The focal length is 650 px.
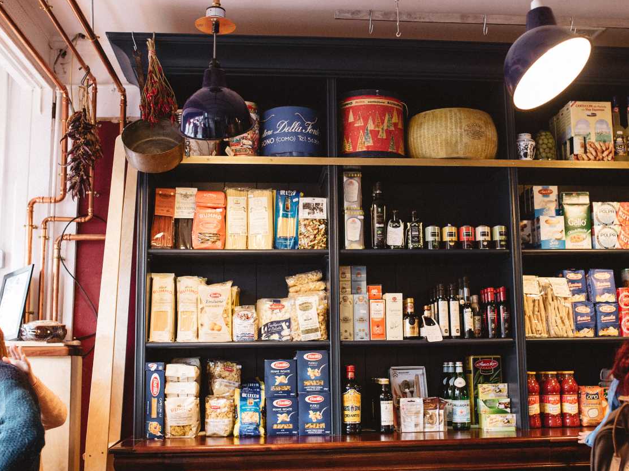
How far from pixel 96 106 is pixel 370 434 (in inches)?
95.1

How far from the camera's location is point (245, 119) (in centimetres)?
262

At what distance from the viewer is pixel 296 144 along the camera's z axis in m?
3.35

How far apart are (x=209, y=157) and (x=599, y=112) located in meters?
2.11

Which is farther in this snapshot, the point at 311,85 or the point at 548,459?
the point at 311,85

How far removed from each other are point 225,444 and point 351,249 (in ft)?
3.68

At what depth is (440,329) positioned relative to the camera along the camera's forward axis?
11.0 feet

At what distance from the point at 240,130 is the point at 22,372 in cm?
120

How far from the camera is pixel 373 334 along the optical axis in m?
3.33

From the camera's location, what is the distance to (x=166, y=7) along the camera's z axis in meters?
3.46

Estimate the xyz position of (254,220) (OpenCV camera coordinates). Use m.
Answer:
(-0.31, -0.08, 3.39)

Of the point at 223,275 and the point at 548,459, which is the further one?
the point at 223,275

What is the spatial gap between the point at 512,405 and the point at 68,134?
8.82 ft

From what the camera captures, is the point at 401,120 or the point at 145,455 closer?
the point at 145,455

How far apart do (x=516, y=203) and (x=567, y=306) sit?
61 centimetres

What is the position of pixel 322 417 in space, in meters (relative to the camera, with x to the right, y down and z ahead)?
(0.04, 0.90, 3.19)

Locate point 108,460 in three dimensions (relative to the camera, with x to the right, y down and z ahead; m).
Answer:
(-0.99, 1.08, 3.14)

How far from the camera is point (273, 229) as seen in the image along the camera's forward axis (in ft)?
11.2

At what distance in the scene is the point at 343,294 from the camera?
335 cm

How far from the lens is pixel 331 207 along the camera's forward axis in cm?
329

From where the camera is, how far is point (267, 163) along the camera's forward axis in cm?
329
